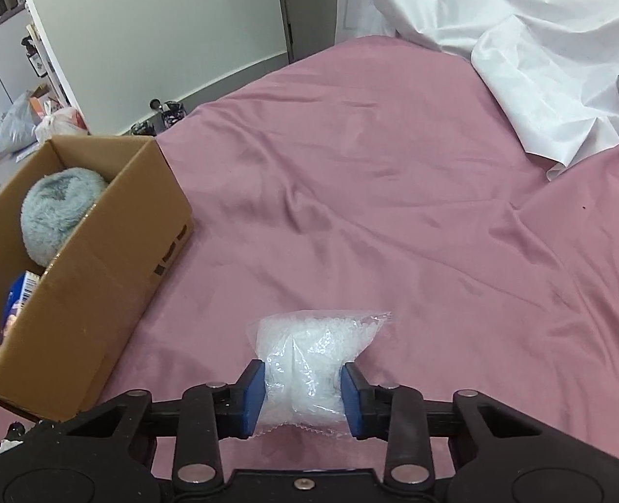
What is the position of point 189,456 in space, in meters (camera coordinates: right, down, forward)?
(-0.023, 0.038, 0.058)

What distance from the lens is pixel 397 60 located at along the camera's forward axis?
17.61 inches

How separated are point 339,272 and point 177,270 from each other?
0.125 metres

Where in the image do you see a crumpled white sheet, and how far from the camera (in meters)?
(538, 57), 0.414 meters

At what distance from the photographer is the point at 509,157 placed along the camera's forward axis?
30.7cm

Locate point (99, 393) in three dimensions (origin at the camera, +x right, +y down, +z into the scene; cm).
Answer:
(-14.5, 9.5, 20.7)

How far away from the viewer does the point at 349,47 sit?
19.58 inches

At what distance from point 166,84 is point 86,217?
1270 mm

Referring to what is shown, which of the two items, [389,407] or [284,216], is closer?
[389,407]

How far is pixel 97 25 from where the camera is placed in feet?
2.909

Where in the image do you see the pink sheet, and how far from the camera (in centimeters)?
(392, 204), 28.2 centimeters

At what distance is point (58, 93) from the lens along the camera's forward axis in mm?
1112

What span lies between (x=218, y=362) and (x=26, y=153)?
1922 millimetres

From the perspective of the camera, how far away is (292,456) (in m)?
0.175

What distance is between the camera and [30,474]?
0.136ft

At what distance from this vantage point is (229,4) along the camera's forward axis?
116.3cm

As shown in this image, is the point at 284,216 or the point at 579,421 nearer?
the point at 579,421

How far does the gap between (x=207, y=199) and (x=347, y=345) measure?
216 mm
